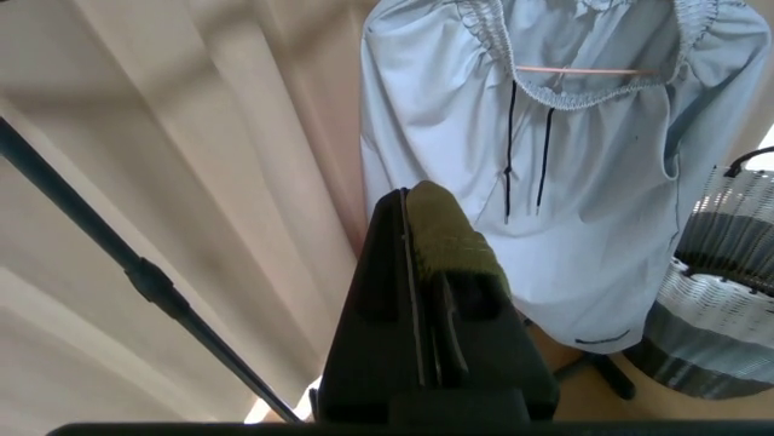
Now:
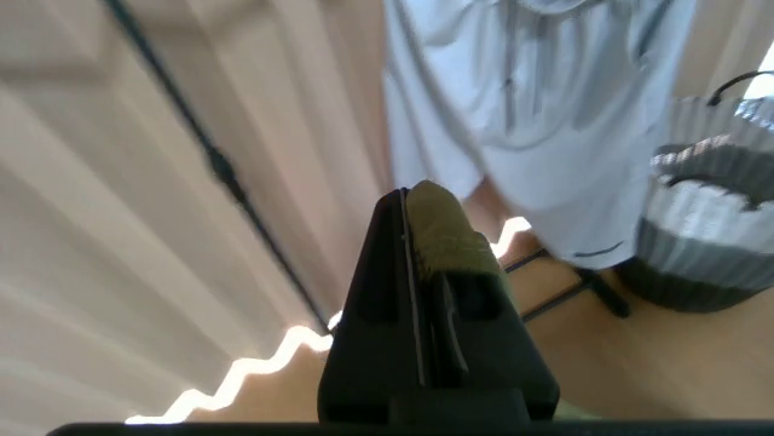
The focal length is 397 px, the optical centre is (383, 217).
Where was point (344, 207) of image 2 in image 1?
[318, 279]
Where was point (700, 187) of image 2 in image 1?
[722, 281]
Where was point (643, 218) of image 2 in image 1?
[656, 302]
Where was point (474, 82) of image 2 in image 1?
[468, 168]
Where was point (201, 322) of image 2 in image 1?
[154, 400]
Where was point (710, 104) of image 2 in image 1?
[727, 175]
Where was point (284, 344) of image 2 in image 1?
[253, 413]
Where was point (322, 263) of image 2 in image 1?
[294, 334]
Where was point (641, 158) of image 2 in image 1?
[663, 260]
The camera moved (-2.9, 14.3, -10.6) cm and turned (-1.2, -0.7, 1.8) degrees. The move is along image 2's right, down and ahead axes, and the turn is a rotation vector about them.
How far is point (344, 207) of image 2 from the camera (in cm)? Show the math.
Same point in image 1: (318, 279)
Lens distortion: small
Corrected for the turn = (318, 279) rotated by (1.2, 0.7, -1.8) degrees = (325, 272)
Parallax in y = 272 − 207 = 65 px
Pixels from centre = 272 − 217 = 55 px
Depth = (focal length × move down − pixels from centre × move ahead) / parallax = (397 × 14.3 − 55 × (-10.6)) / 65 = (5677.1 − (-583)) / 65 = 6260.1 / 65 = 96.3 cm
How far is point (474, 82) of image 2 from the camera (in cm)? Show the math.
Same point in image 1: (468, 168)
Lens distortion: small
Corrected for the turn = (468, 168) rotated by (1.2, 0.7, -1.8) degrees = (472, 157)
Parallax in y = 157 − 82 = 75 px
Pixels from centre = 157 − 217 = -60 px
Depth = (focal length × move down − pixels from centre × move ahead) / parallax = (397 × 14.3 − (-60) × (-10.6)) / 75 = (5677.1 − 636) / 75 = 5041.1 / 75 = 67.2 cm
